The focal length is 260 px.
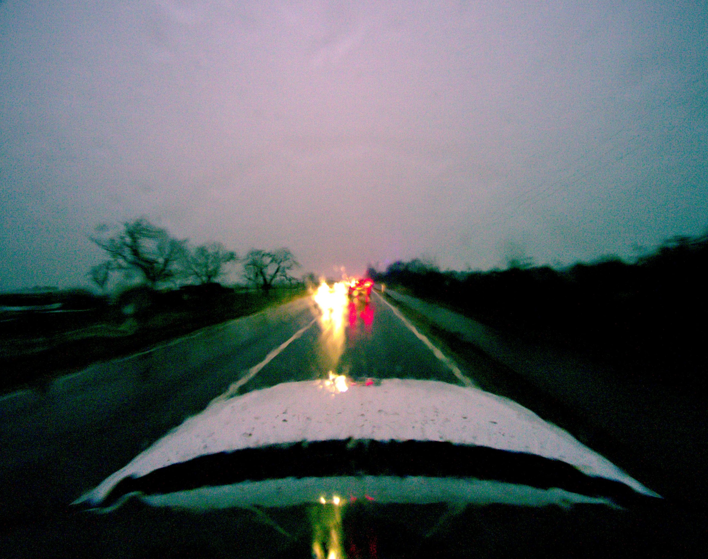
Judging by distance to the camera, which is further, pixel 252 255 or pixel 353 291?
pixel 252 255

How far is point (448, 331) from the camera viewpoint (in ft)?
26.7

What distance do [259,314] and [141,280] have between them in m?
25.9

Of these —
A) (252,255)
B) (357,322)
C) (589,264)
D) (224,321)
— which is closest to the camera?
(224,321)

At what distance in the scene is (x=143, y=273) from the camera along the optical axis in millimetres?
30033

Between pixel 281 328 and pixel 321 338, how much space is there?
89.5 inches

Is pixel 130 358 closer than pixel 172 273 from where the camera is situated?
Yes

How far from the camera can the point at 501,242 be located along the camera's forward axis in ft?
40.2

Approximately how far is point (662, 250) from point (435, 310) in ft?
80.4

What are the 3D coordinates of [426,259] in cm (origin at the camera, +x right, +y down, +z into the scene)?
(667, -183, 2607)

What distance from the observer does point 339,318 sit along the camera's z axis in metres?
10.2

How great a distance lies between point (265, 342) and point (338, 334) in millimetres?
1898

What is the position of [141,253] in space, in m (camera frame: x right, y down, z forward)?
(-23.95, -2.62, 29.12)

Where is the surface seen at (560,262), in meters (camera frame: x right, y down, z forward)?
(7.53, -0.59, 9.92)

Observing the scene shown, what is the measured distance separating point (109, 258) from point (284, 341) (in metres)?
34.6

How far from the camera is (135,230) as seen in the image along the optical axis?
2941cm

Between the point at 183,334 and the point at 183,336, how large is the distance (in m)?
0.72

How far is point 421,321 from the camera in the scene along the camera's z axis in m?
10.1

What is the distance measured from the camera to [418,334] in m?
7.22

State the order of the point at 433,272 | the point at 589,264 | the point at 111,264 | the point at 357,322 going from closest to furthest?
the point at 357,322
the point at 433,272
the point at 589,264
the point at 111,264

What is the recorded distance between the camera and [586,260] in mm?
26687

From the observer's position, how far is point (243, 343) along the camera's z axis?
6651 mm

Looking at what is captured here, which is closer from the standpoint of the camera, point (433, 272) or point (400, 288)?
point (433, 272)
